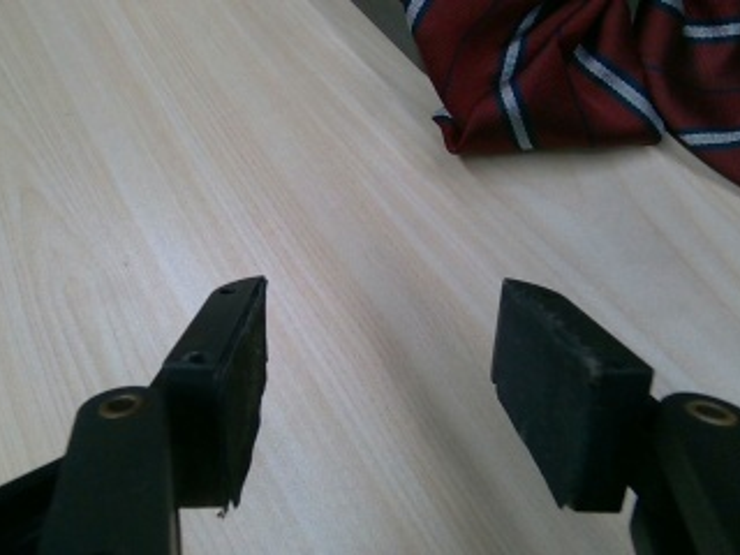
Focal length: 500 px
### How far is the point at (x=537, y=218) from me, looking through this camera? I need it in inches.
Roughly 6.8in.

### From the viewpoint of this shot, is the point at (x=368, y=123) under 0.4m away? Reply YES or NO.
YES

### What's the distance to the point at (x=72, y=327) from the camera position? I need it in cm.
Estimated at 18.5cm.

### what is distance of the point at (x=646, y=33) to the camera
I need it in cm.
Close to 16.1cm.

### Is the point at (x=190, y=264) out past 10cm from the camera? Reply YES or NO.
YES

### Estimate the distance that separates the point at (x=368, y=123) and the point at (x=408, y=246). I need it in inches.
It comes to 2.0in.

